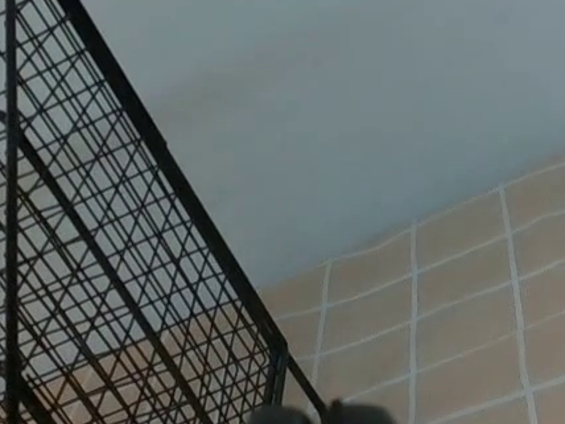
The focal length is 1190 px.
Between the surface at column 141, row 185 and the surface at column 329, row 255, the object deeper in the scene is the surface at column 329, row 255.
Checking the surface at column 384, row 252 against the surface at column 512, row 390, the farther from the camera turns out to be the surface at column 384, row 252.
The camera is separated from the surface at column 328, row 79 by 22.9 in.
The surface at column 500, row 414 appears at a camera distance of 17.9 in.
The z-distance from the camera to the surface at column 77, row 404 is 25.5 in.
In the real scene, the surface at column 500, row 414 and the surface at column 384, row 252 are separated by 6.7 in, point to point.
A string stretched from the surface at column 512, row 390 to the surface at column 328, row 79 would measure 7.5 in.
